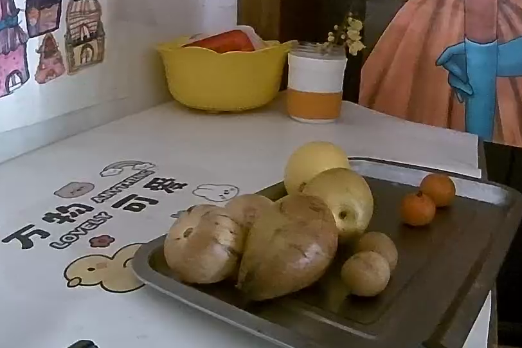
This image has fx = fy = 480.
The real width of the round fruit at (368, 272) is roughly 27 millimetres.
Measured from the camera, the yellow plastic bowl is 629 millimetres away.
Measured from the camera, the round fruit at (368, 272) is 266 millimetres away.
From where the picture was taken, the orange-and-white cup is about 617 millimetres away.
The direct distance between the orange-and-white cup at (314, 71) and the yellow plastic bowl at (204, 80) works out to 149 millimetres.
